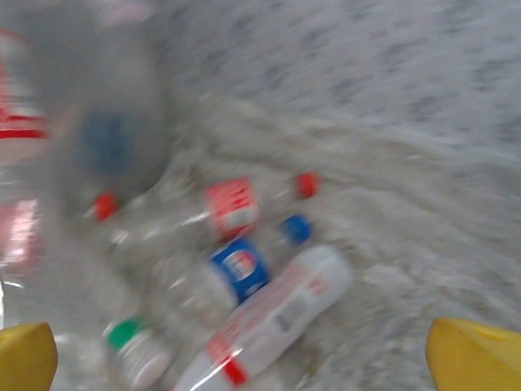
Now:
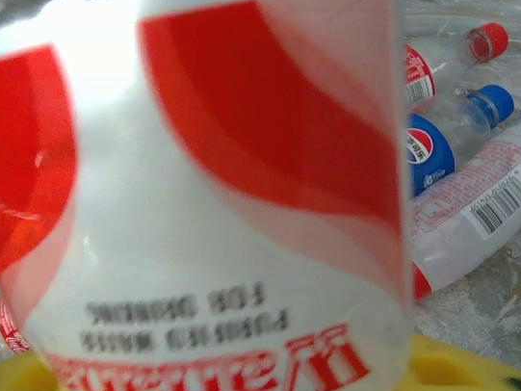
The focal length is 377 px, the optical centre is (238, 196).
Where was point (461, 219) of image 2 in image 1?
[265, 324]
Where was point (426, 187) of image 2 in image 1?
[250, 294]
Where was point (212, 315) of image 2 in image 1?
out of view
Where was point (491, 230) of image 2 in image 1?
[286, 330]
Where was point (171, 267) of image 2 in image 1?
out of view
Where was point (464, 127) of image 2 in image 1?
[283, 241]
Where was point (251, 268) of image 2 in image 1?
out of view
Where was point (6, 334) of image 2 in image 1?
out of view
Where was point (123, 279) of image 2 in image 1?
out of view
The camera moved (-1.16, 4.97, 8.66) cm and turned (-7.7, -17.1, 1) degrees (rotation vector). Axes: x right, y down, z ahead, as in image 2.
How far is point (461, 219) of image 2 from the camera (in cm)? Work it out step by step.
In image 1: (265, 324)
Lens distortion: small
Corrected for the turn = (265, 324) rotated by (7.7, 17.1, -1) degrees = (383, 275)
Parallax in x = 383 − 461 = -78 px
Pixels from centre = 383 − 238 = 145 px
Depth = (focal length × move right − pixels from centre × move ahead) ÷ parallax = (377 × (-1.16) − 145 × 8.66) ÷ (-78) = (-437.32 − 1255.7) ÷ (-78) = -1693.02 ÷ (-78) = 21.7 cm
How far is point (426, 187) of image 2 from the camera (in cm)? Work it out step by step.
In image 1: (250, 294)
Lens distortion: small
Corrected for the turn = (250, 294) rotated by (7.7, 17.1, -1) degrees = (367, 244)
Parallax in x = 367 − 426 = -59 px
Pixels from centre = 367 − 238 = 129 px
Depth = (focal length × move right − pixels from centre × move ahead) ÷ parallax = (377 × (-1.16) − 129 × 8.66) ÷ (-59) = (-437.32 − 1117.14) ÷ (-59) = -1554.46 ÷ (-59) = 26.3 cm
